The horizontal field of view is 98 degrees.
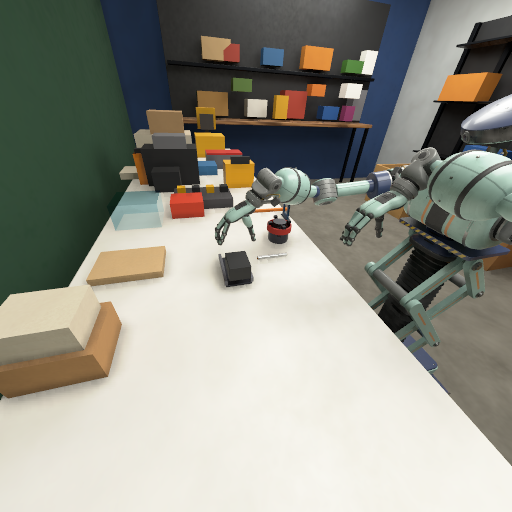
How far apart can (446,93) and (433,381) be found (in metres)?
4.153

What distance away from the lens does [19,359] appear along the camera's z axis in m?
0.460

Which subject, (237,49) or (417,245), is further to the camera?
(237,49)

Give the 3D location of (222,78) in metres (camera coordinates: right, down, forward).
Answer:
(-0.491, -2.601, 3.234)

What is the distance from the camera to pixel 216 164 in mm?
1996

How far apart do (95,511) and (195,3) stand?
4322 mm

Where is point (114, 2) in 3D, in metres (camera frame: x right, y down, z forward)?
(-1.764, -3.160, 2.751)

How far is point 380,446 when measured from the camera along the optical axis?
1.495 ft

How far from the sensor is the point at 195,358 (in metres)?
0.591

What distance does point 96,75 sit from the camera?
2309 mm

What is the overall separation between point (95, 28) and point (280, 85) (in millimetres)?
2398

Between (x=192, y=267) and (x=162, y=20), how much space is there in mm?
3635

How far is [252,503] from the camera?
383mm

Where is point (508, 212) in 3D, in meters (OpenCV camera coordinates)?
(0.429, -0.074, 0.375)

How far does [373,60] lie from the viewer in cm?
347.3

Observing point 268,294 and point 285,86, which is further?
point 285,86

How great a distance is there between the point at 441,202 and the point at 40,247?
1.737 metres

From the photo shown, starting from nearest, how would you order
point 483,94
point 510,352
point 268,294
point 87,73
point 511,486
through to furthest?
point 511,486
point 268,294
point 510,352
point 87,73
point 483,94

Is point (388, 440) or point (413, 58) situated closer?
point (388, 440)

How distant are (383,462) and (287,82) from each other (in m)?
4.369

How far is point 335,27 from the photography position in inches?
127.49

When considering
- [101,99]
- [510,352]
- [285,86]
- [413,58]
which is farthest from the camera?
[413,58]

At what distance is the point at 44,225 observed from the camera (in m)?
1.260
